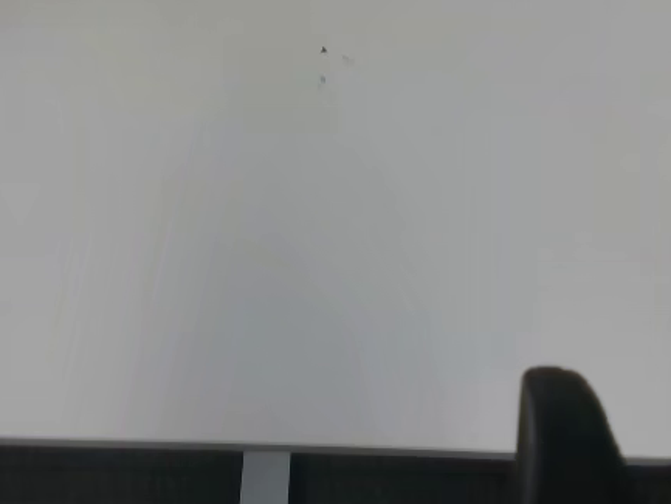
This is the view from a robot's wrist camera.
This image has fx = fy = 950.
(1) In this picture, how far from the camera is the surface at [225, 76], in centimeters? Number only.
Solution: 57.5
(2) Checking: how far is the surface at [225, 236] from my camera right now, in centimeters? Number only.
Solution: 53.2
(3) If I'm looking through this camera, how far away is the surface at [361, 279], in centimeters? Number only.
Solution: 51.8
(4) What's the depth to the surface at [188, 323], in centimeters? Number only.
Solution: 51.2
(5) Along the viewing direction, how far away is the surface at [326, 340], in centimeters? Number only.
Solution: 50.5
